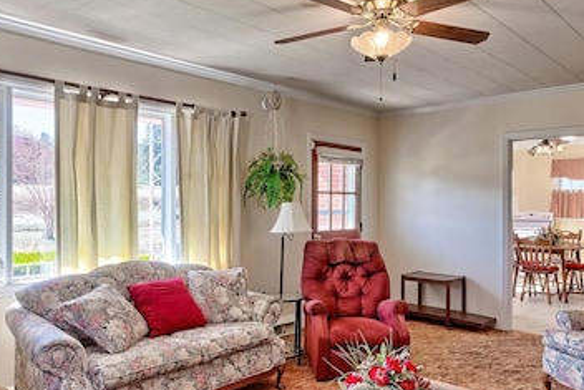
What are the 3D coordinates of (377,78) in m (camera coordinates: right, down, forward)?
(0.79, -1.05, 4.60)

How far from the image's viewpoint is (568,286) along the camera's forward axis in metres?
7.25

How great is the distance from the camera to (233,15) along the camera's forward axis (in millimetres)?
3174

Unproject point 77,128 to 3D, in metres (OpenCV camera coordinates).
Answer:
(-1.52, -0.46, 3.61)

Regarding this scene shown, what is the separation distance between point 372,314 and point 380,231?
2367 millimetres

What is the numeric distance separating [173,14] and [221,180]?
160 centimetres

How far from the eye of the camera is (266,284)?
4919 mm

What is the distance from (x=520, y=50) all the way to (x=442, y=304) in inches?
122

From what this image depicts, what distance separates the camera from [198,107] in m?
4.35

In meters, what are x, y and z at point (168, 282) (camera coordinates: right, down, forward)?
(-0.86, 0.62, 3.47)

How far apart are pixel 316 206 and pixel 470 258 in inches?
71.3

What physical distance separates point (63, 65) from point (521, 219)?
8646 mm

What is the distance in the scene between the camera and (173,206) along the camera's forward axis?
4.20 metres

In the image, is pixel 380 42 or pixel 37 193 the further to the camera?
pixel 37 193

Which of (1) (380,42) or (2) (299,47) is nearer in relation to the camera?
(1) (380,42)

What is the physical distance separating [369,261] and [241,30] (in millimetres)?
2111

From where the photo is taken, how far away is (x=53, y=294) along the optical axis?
3.12 metres

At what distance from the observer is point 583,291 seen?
24.4ft

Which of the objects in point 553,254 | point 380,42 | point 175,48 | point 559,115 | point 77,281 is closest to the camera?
point 380,42

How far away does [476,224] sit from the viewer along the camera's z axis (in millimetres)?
5398

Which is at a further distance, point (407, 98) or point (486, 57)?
point (407, 98)

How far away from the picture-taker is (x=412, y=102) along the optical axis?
5.59m

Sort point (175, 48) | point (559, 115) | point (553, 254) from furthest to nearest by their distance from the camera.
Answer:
point (553, 254), point (559, 115), point (175, 48)
